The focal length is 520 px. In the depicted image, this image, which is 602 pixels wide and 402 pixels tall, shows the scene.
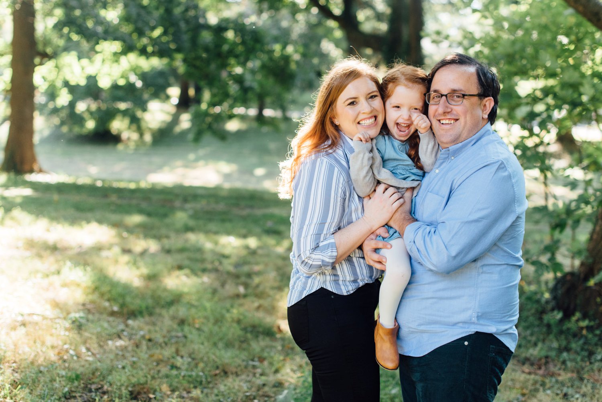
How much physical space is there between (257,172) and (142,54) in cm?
1158

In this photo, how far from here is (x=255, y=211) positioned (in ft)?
37.8

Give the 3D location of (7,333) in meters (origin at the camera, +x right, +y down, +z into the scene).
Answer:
(-2.29, 1.04, 4.04)

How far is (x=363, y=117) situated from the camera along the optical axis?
2553mm

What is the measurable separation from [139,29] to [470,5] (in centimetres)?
892

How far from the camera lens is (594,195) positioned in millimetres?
4633

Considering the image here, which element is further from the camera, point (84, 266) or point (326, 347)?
point (84, 266)

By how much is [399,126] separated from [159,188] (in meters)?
11.9

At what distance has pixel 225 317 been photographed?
204 inches

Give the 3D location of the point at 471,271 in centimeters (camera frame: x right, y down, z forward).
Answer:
(72, 30, 219)

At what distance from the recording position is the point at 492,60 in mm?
5258

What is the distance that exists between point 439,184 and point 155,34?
1194cm

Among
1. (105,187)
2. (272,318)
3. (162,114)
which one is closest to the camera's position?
(272,318)

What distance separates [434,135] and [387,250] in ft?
2.08

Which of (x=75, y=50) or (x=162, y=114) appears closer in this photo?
(x=75, y=50)

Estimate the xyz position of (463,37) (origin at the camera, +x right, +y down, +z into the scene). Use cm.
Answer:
(181, -183, 579)

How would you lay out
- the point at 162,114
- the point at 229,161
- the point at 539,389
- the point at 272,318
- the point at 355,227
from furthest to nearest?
the point at 162,114
the point at 229,161
the point at 272,318
the point at 539,389
the point at 355,227

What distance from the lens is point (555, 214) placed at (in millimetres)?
5031

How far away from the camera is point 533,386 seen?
4152 millimetres

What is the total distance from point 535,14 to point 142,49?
9887mm

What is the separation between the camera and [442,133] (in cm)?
239

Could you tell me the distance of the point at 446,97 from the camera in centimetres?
235

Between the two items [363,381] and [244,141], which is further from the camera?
[244,141]
